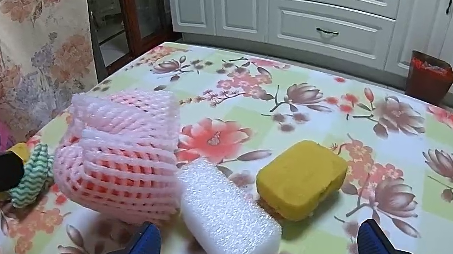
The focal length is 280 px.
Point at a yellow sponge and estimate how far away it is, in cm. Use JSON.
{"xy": [301, 181], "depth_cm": 20.5}
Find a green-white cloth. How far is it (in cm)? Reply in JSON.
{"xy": [31, 177], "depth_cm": 20.7}
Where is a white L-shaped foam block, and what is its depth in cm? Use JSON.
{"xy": [229, 229], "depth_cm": 15.5}
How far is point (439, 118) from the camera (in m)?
0.32
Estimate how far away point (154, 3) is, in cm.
182.7
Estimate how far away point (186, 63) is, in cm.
41.3
